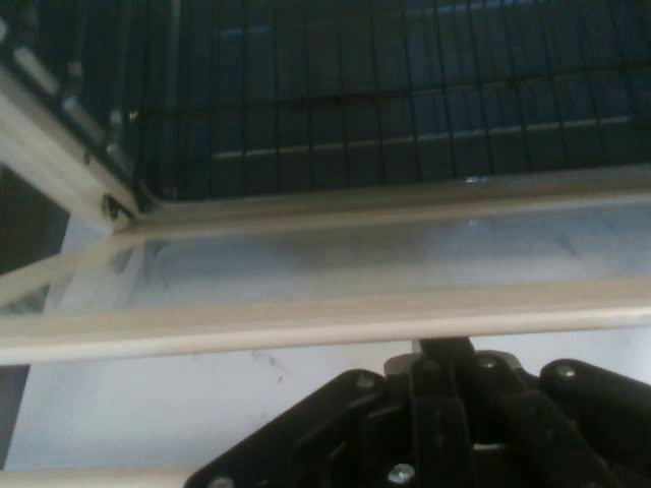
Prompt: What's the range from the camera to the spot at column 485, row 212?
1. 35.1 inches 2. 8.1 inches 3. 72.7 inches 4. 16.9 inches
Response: 4

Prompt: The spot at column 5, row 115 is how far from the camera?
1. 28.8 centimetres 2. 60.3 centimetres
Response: 1

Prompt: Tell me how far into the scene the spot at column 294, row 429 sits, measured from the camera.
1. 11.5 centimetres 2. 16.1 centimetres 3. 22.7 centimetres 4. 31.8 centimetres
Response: 1

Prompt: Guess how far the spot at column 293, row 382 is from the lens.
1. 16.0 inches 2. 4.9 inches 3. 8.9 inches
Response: 1

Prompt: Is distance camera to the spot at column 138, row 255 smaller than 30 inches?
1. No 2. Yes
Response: 2

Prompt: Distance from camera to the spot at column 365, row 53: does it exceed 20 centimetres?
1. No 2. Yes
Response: 2

